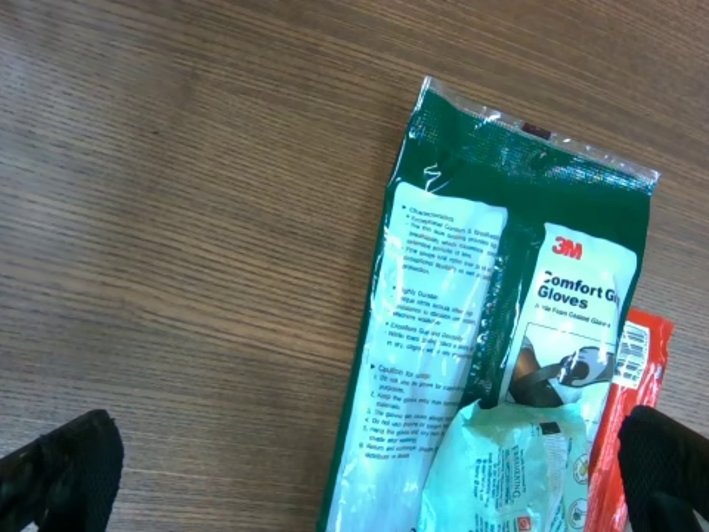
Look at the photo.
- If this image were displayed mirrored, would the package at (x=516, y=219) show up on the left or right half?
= left
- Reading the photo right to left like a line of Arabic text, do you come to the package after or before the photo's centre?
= before
